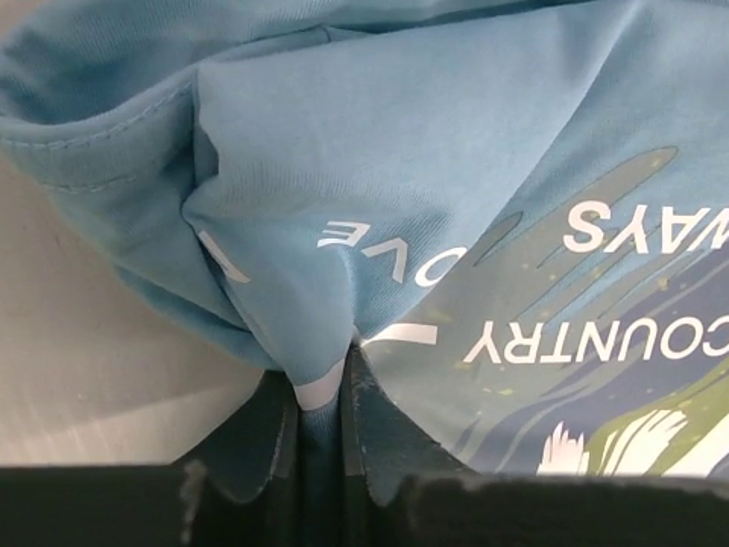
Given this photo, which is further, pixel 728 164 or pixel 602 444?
pixel 602 444

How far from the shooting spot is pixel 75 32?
95 millimetres

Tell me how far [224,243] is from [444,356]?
2.53 inches

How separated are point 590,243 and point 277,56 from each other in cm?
8.7

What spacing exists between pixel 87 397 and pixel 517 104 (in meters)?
0.113

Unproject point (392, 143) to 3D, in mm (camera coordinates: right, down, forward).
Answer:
(5, -24, 111)

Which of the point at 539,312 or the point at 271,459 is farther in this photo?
the point at 539,312

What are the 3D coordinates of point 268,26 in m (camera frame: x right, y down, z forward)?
(-0.018, -0.045, 0.107)

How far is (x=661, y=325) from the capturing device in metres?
0.164

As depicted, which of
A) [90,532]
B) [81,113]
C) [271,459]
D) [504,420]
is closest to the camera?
[90,532]

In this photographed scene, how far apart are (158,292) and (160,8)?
0.053 m

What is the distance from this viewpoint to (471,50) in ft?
0.377

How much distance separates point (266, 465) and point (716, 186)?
13.1 cm

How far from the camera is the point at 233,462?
0.075m

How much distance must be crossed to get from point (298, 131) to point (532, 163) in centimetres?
5.0

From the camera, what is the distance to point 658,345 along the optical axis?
168 mm

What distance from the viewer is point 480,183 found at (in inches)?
4.74

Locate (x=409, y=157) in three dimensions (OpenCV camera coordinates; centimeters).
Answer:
(0.8, -2.2, 11.2)

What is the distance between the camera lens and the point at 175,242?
11.0 cm

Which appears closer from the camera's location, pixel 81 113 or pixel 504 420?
pixel 81 113

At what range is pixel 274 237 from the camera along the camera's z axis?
11.0 cm

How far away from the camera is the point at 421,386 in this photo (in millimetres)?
148

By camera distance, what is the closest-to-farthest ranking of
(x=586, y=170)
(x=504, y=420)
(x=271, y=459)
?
(x=271, y=459) → (x=586, y=170) → (x=504, y=420)
